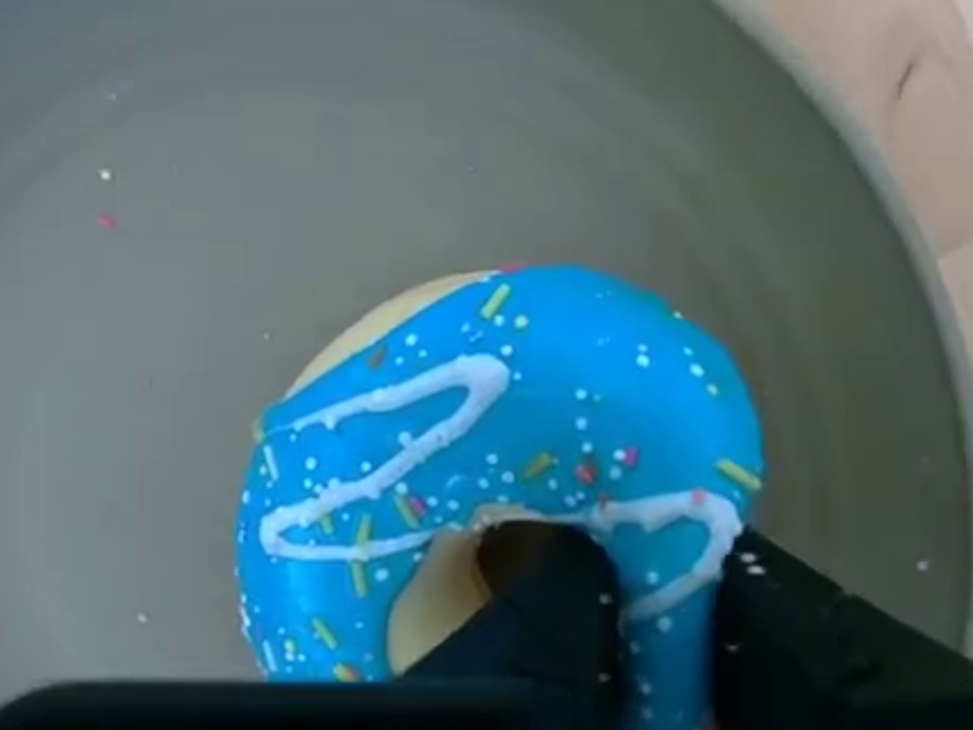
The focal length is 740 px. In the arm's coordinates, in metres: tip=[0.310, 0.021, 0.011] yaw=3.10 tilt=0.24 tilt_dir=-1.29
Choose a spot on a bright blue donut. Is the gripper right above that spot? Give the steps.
Bright blue donut: at (503, 446)
Spot straight below the gripper: (644, 527)
Gap right in the picture ≈ -0.017 m
Gap up in the picture ≈ 0.016 m
Picture right, in the arm's axes = (cos(yaw), sin(yaw)) = (cos(3.10), sin(3.10)) = (-0.999, 0.042)
Picture up, in the arm's axes = (-sin(yaw), cos(yaw)) = (-0.042, -0.999)
Move = gap right × picture right + gap up × picture up = -0.017 × (-0.999, 0.042) + 0.016 × (-0.042, -0.999) = (0.016, -0.017) m
New position = tip + move = (0.310, 0.021) + (0.016, -0.017) = (0.326, 0.004) m
Length of the move = √(0.016² + (-0.017)²) = 0.023 m
Lined up (within 0.02 m)? 0.023 ≥ 0.02, so no
